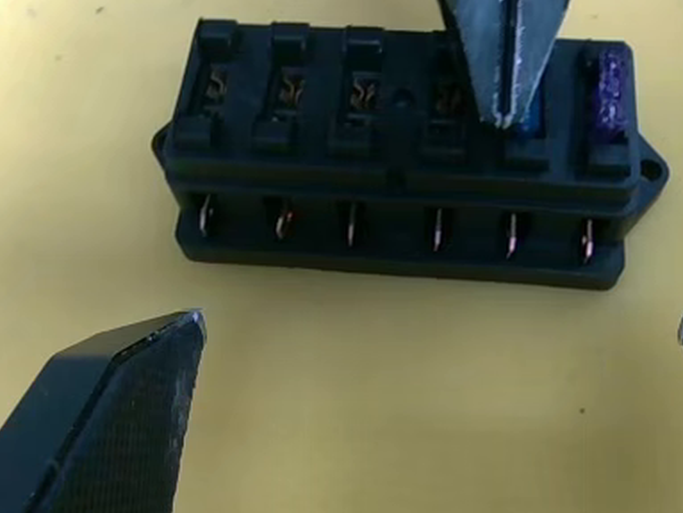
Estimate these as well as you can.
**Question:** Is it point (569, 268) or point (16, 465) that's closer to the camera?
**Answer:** Point (16, 465)

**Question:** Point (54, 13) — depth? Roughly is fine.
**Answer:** 19 cm

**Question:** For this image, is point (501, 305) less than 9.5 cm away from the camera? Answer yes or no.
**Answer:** No

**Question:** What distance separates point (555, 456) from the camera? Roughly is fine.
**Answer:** 12 cm

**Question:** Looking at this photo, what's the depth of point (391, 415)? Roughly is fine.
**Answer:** 13 cm

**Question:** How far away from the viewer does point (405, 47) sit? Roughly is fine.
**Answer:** 14 cm

